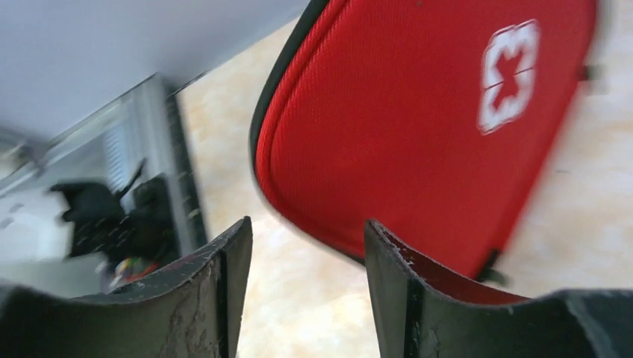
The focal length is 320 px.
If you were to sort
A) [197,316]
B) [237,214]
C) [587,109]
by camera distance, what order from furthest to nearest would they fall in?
[237,214]
[587,109]
[197,316]

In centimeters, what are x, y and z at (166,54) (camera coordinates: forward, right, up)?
(56.9, -26.6, 22.5)

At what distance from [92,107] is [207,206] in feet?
1.163

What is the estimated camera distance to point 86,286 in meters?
0.506

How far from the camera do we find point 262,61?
512mm

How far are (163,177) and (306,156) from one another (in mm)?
444

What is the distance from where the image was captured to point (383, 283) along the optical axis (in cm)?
10.8

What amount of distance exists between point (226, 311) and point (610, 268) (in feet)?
1.155

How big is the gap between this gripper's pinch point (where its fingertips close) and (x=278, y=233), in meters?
0.276

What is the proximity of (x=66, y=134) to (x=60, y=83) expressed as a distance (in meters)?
0.131

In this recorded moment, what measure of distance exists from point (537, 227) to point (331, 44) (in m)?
0.305

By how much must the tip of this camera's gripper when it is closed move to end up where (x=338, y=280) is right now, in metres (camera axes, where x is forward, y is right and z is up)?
(0.224, 0.029, -0.094)

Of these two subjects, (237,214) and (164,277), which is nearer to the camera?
(164,277)

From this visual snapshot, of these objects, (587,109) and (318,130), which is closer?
(318,130)

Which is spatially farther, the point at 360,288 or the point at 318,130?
the point at 360,288

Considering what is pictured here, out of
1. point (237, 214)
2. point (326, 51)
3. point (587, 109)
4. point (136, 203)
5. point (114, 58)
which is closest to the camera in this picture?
point (326, 51)

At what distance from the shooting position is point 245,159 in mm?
469

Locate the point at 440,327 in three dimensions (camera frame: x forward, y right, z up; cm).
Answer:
(6.1, 2.4, -2.8)

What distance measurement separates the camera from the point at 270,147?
0.416 feet

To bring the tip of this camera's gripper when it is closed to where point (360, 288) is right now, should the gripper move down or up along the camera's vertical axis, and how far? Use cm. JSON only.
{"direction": "down", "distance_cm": 10.0}

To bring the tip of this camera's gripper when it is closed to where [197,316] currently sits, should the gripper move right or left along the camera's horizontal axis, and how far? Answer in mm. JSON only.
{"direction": "left", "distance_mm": 24}

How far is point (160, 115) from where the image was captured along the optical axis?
55.8 centimetres

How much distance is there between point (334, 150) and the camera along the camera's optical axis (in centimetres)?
14.1

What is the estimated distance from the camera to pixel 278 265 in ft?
1.329

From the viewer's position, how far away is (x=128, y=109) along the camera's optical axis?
592 millimetres

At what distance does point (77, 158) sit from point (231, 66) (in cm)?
35.5

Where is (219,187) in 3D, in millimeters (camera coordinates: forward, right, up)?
(472, -143, -9)
